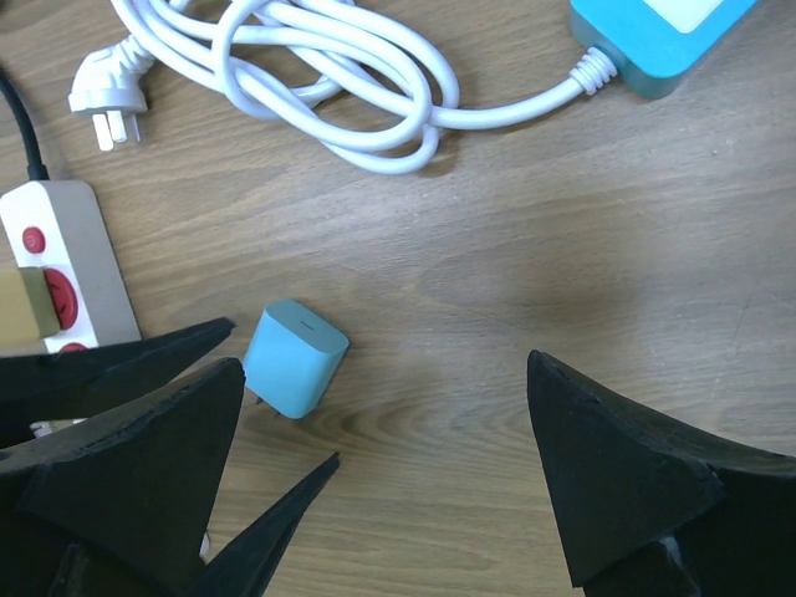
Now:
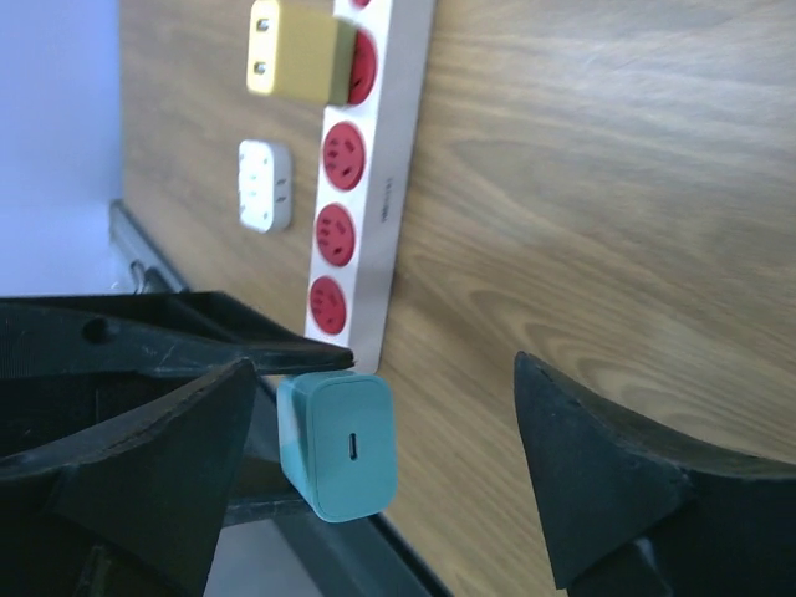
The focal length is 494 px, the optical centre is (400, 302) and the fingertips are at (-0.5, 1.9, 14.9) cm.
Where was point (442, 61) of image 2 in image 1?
[132, 264]
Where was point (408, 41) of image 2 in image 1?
[93, 260]
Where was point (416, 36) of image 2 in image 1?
[99, 254]
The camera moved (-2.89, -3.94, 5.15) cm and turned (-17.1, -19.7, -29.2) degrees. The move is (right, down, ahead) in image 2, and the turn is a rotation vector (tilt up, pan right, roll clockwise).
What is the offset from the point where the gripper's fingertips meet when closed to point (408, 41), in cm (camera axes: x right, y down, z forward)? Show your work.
In image 1: (93, 260)
Lens distortion: too large to triangulate
Depth by eye ≈ 23.9 cm
Right of the camera ≈ 0.4 cm
Down from the camera ≈ -12.8 cm
From the fingertips = (right, down, depth) - fingertips = (0.4, -12.8, 23.9) - (-0.5, 1.9, 14.9) = (0.9, -14.7, 9.0) cm
If I closed now, would that point be between the fingertips? no
